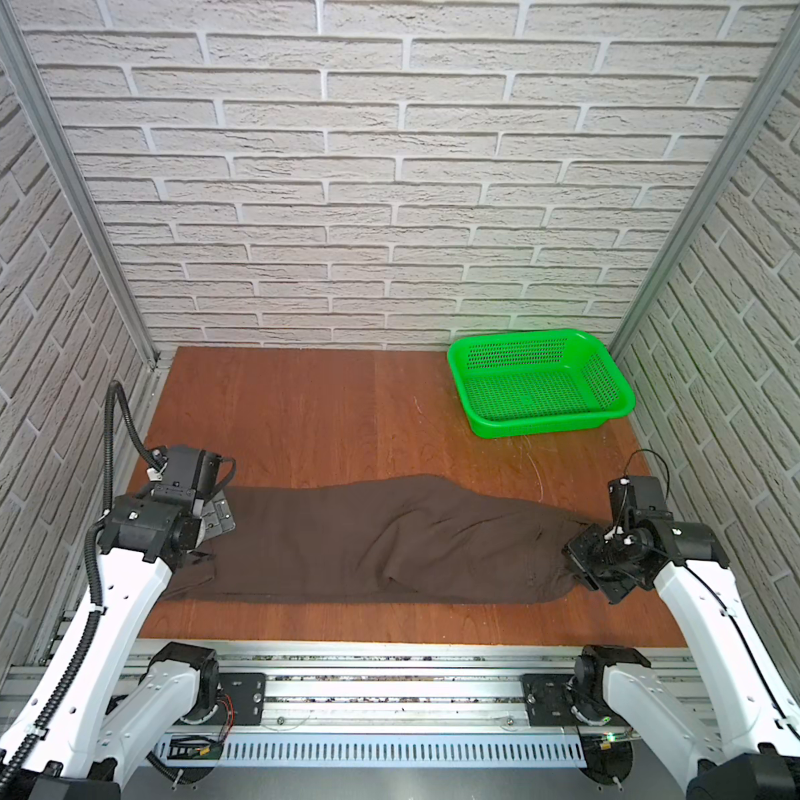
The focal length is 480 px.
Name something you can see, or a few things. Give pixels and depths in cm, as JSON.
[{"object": "green plastic basket", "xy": [532, 381], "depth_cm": 119.9}]
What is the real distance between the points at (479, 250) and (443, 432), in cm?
41.1
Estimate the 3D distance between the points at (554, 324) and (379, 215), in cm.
54.0
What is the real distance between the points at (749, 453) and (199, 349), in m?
1.21
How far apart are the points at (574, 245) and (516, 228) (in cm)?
14.2
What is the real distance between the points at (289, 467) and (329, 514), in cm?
15.2
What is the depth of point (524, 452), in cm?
107.1
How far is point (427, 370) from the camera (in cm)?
123.0
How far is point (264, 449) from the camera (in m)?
1.08
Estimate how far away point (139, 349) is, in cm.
122.8
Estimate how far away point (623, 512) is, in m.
0.65
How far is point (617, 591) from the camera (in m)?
0.70
